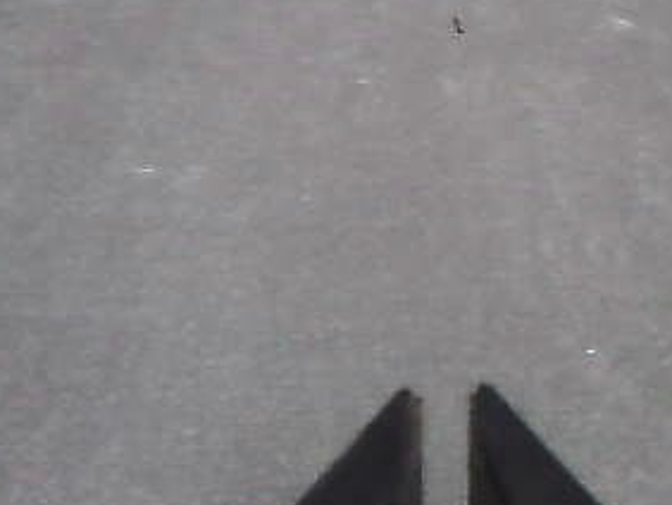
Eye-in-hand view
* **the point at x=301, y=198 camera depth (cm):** 36.4
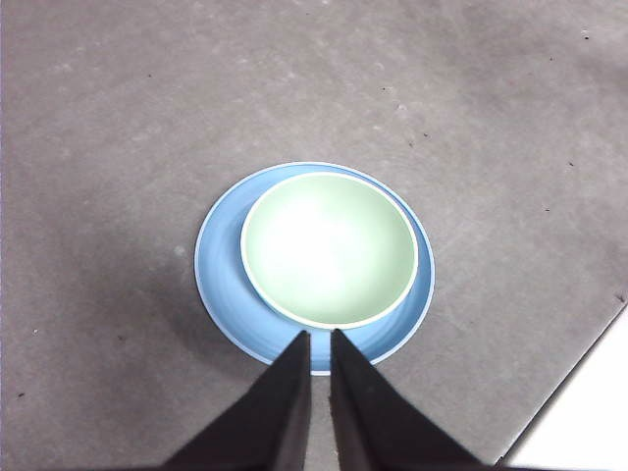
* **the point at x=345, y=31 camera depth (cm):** 58.2
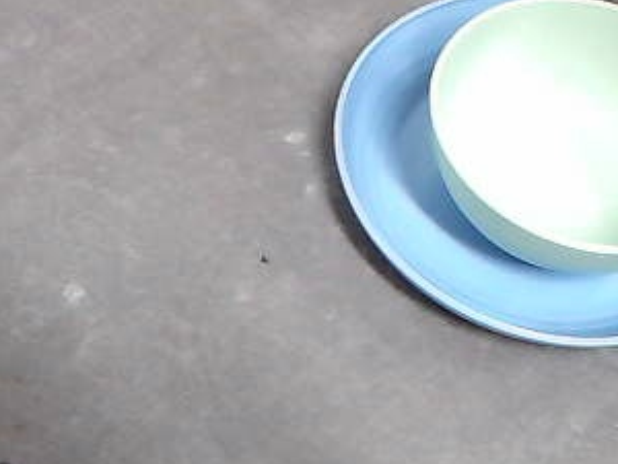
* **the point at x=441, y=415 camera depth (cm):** 37.5
